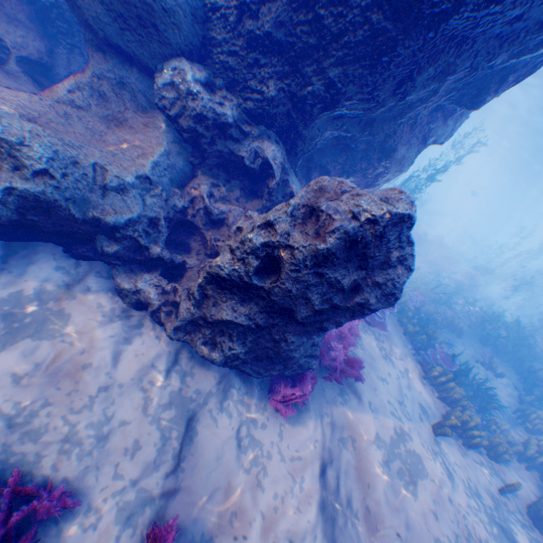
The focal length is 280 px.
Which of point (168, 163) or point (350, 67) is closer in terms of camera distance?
point (350, 67)

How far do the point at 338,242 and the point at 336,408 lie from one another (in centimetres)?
399

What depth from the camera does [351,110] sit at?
16.6 feet

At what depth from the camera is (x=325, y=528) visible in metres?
4.43

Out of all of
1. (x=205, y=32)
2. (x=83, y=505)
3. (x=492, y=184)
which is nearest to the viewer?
(x=83, y=505)

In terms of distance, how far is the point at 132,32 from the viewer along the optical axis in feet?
15.4

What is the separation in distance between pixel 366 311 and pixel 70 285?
4.85 metres

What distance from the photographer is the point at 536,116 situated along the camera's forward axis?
21963mm

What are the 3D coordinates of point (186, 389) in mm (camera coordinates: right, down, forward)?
(-1373, 1913, 4529)

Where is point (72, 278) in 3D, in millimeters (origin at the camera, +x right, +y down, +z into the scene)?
(-3411, 128, 4816)

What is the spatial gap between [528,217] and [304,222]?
76.2m

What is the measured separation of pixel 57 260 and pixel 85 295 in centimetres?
87

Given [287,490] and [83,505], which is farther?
[287,490]

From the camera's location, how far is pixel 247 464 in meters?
4.42

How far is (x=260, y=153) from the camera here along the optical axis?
17.4 feet

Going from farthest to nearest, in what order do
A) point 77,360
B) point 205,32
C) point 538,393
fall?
point 538,393 → point 205,32 → point 77,360

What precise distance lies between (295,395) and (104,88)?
6.56 meters

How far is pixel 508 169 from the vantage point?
39.6m

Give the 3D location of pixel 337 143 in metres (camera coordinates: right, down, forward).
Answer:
(1.51, -2.94, 6.36)

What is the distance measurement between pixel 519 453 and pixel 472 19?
11.6 meters

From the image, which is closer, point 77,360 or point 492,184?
point 77,360

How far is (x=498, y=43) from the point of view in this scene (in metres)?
3.97

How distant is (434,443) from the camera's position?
6.88 metres
